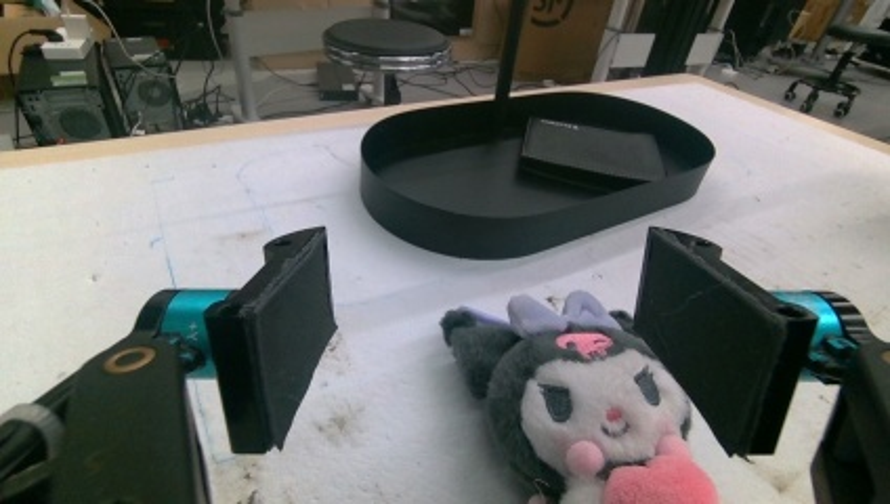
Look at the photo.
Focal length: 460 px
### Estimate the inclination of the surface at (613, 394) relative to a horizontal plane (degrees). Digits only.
4

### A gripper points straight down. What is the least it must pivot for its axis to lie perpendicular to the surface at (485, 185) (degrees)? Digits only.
1

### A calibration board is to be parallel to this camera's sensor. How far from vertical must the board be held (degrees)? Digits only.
38

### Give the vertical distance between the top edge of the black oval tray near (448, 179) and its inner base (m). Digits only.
0.028

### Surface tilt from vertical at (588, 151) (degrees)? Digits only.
89

